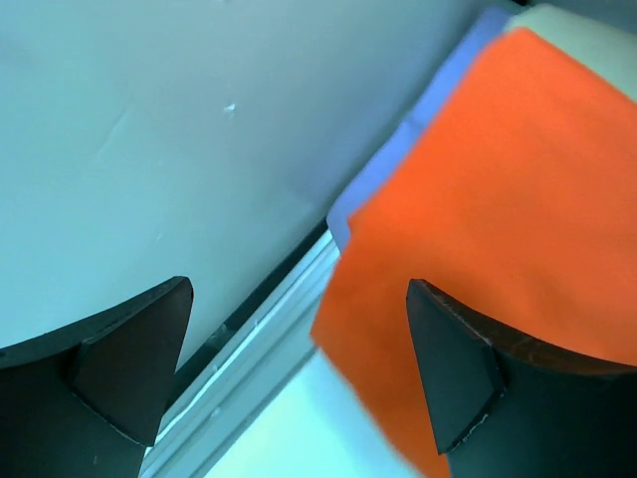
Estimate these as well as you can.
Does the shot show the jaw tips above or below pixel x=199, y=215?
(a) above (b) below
b
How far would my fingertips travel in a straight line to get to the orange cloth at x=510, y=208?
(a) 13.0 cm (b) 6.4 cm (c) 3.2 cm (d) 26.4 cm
a
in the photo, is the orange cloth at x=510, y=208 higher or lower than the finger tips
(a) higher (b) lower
a
